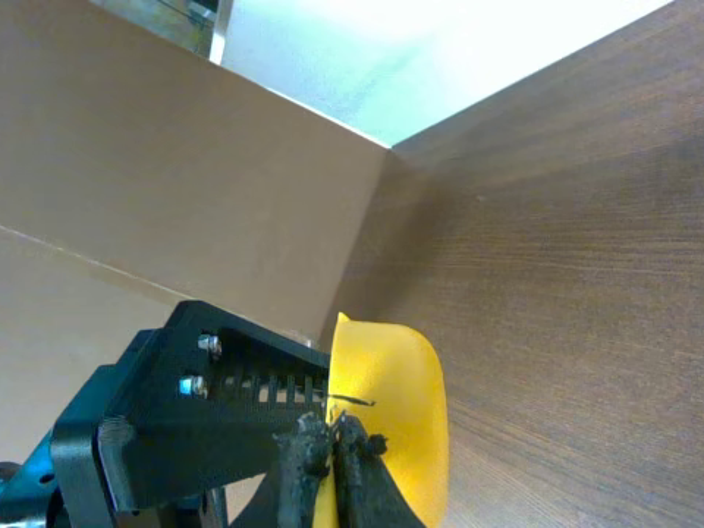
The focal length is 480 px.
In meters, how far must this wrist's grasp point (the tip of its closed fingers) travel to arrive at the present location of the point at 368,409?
0.014

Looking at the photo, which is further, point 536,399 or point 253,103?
point 253,103

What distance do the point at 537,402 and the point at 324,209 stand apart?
23.55 inches

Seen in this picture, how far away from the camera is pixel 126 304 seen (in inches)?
31.35

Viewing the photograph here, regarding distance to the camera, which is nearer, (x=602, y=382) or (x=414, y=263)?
(x=602, y=382)

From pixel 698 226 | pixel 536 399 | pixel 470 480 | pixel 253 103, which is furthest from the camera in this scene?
pixel 253 103

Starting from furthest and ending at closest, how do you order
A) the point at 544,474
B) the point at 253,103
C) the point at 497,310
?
the point at 253,103 → the point at 497,310 → the point at 544,474

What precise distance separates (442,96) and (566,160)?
0.283 metres

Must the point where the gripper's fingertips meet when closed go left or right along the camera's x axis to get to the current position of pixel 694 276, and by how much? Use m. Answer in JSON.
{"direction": "right", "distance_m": 0.223}

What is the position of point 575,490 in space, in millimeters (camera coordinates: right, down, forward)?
(152, 154, 328)

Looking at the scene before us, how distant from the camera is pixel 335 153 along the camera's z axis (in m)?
0.913

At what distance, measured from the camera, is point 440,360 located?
0.525 metres

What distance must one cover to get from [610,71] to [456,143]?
0.253m

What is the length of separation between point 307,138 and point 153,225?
321mm

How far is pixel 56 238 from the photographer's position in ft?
2.494

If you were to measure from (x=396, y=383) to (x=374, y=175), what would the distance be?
852mm

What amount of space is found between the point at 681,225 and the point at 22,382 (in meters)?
0.894

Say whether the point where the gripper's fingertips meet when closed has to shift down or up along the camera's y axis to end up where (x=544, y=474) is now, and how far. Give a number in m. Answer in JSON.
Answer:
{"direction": "down", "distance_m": 0.120}

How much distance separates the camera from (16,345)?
74.4 cm

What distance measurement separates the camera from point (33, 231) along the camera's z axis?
2.457 feet

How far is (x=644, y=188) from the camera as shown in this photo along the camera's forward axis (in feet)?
1.218

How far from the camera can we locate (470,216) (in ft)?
1.914

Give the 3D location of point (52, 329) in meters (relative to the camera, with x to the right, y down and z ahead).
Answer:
(-0.493, 0.107, 0.760)

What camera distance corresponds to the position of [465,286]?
53.8cm

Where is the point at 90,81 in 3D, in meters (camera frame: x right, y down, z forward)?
(-0.437, -0.305, 0.774)

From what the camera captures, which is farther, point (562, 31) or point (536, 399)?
point (562, 31)

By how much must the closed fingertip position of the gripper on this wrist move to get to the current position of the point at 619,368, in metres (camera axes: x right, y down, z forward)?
(0.188, 0.038, 0.238)
